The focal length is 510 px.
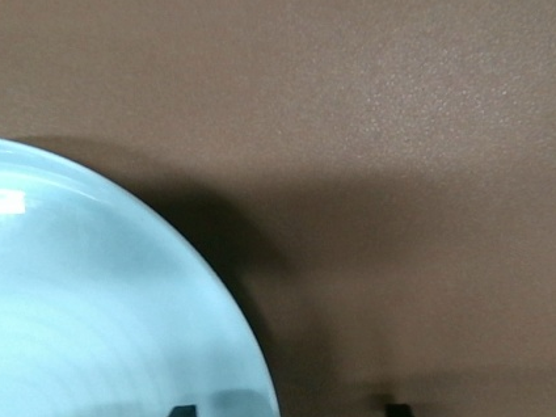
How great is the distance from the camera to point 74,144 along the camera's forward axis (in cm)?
15.9

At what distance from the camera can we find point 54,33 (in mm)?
157

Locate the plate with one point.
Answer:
(59,346)

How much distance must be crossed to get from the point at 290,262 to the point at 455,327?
0.177ft

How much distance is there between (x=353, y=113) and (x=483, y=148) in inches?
1.53

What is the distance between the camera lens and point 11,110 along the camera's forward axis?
0.529ft

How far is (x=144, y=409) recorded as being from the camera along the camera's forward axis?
16.3cm

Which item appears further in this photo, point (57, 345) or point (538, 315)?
point (57, 345)

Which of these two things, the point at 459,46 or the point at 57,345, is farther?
the point at 57,345

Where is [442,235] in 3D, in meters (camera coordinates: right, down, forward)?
(0.049, 0.008, 0.146)

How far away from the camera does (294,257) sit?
0.505 feet

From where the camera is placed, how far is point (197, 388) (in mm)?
159

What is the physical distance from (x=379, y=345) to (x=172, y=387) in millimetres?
67

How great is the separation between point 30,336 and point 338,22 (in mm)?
135

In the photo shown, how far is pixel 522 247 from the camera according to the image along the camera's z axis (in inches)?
5.64

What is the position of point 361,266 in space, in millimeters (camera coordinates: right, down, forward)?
(25, 18, 151)

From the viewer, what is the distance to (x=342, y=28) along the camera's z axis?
0.146 metres
